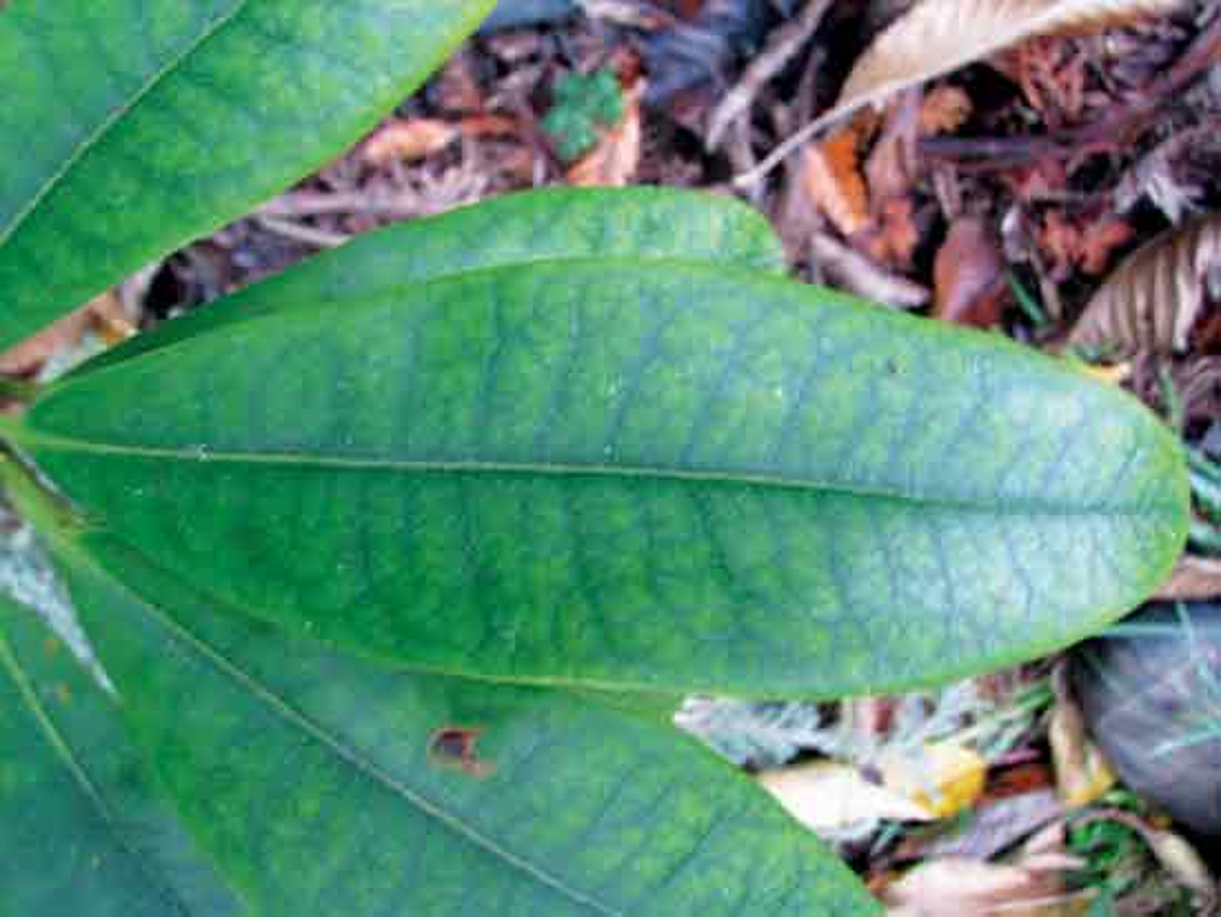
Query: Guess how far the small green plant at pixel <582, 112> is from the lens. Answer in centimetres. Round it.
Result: 44 centimetres
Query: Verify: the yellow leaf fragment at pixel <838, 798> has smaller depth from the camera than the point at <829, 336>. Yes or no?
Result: no
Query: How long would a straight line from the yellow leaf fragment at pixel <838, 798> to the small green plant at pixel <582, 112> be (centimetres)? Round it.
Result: 18 centimetres
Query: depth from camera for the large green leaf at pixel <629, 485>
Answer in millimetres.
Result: 265 millimetres
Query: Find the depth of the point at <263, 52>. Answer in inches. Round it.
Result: 11 inches
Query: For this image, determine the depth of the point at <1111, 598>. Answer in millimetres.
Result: 262 millimetres
